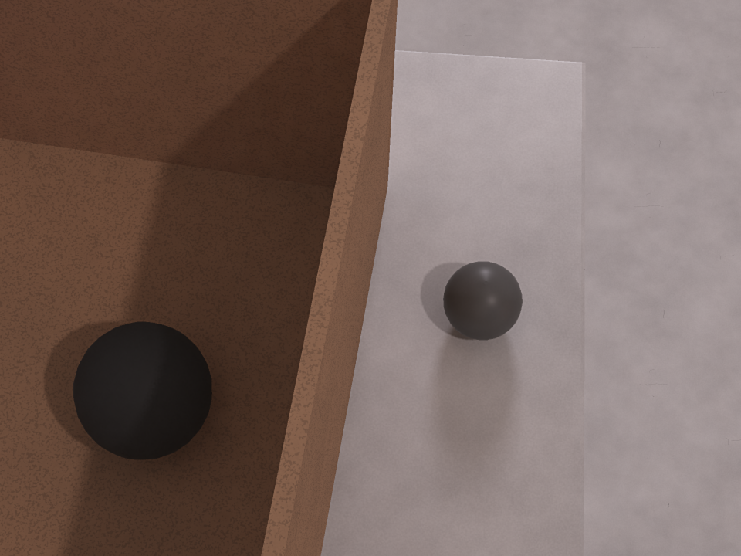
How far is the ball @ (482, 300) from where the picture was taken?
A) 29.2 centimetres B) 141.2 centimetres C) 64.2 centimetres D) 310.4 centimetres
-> C) 64.2 centimetres
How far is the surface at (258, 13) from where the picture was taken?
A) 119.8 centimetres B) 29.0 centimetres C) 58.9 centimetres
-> C) 58.9 centimetres
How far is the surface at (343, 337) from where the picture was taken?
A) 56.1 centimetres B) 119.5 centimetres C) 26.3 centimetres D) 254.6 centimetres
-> A) 56.1 centimetres
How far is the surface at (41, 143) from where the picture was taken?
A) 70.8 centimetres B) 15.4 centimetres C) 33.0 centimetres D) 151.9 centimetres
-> A) 70.8 centimetres
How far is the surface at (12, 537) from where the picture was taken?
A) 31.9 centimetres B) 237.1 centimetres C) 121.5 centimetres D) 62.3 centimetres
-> D) 62.3 centimetres
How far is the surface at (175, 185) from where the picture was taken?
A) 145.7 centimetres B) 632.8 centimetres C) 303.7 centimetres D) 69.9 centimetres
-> D) 69.9 centimetres
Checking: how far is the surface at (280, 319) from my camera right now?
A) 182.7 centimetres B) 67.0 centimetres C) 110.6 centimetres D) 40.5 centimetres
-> B) 67.0 centimetres
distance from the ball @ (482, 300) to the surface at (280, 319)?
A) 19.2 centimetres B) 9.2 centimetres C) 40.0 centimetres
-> B) 9.2 centimetres
